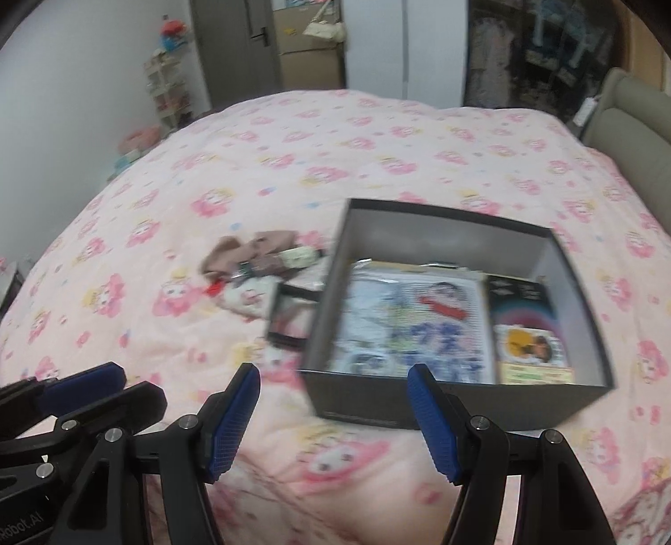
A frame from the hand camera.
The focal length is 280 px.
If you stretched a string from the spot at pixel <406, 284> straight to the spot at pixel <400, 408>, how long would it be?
Around 16 centimetres.

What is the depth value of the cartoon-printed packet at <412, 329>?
About 28 centimetres from the camera.

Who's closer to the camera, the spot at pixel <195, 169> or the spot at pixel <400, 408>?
The spot at pixel <400, 408> is closer to the camera.

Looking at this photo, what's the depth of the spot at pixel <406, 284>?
Estimated at 33 centimetres.

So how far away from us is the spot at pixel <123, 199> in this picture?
The spot at pixel <123, 199> sits about 59 centimetres away.

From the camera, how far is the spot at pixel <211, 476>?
6 centimetres.

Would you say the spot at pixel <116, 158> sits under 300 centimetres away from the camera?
yes

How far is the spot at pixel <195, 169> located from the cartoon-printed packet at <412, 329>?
That's roughly 59 centimetres.

